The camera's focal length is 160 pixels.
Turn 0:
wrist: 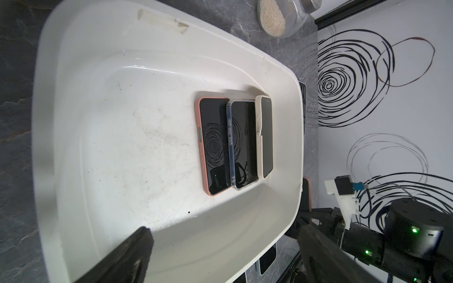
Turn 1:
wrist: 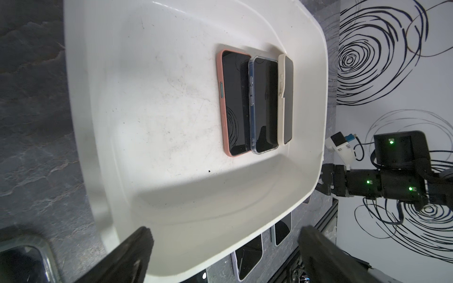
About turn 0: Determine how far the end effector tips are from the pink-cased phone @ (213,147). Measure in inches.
6.5 in
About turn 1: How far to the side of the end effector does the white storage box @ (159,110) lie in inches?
left: 3.0 in
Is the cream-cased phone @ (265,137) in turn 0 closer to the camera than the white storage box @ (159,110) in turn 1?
no
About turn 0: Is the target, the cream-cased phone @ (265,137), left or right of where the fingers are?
right
